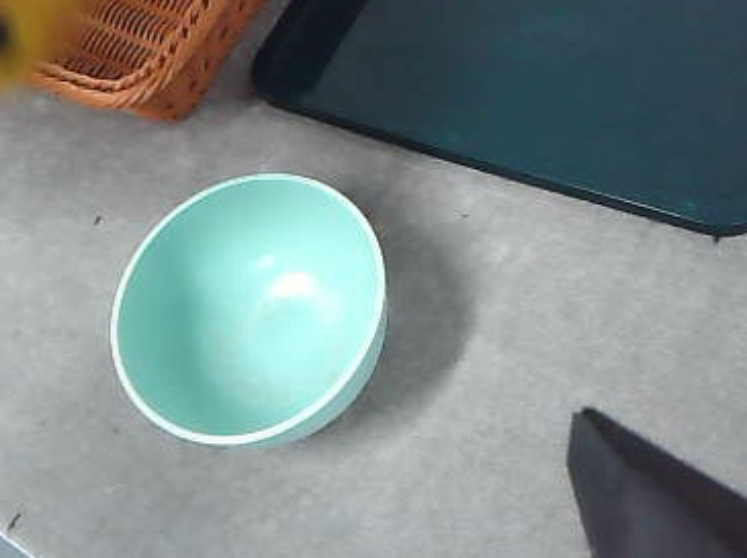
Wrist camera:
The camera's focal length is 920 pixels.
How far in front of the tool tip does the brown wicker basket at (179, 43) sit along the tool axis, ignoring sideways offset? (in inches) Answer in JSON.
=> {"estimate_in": 13.8}
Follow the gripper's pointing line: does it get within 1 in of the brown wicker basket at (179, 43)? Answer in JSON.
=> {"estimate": false}
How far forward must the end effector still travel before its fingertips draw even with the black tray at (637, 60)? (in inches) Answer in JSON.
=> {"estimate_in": 12.6}
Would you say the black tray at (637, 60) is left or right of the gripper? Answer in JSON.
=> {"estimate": "right"}
